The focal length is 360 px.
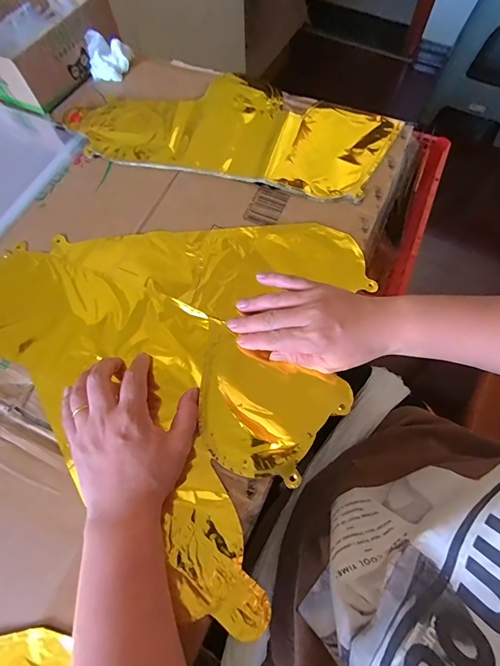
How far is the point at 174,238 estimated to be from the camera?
1.364 feet

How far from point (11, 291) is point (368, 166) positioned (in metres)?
0.443

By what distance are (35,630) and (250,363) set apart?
0.891 feet

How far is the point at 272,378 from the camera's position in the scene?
0.362 metres

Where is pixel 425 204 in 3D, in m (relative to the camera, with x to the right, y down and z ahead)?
(0.365, -0.268, 0.756)

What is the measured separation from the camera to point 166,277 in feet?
1.294

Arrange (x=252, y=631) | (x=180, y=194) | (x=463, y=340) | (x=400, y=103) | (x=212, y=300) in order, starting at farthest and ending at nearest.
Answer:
(x=400, y=103), (x=180, y=194), (x=212, y=300), (x=463, y=340), (x=252, y=631)

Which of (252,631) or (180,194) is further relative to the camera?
(180,194)

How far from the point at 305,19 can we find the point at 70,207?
5.926 ft

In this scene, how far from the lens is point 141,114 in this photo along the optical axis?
490mm

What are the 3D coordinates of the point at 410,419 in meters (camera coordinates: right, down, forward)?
(0.214, 0.116, 0.485)

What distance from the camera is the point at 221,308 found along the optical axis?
0.382 meters

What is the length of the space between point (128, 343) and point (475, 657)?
13.19 inches

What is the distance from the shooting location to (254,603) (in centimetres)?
28.9

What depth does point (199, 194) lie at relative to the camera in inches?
17.54

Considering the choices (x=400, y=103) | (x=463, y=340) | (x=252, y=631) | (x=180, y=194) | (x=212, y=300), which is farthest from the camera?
(x=400, y=103)

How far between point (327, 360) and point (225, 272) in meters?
0.151

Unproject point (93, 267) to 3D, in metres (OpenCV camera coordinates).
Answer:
(-0.173, -0.072, 0.400)

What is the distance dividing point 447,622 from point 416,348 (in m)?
0.205

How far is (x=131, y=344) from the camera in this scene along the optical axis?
36.8 cm

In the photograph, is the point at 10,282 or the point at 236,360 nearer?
the point at 236,360

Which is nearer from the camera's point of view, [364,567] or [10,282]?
[364,567]

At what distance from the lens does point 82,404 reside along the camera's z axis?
313mm
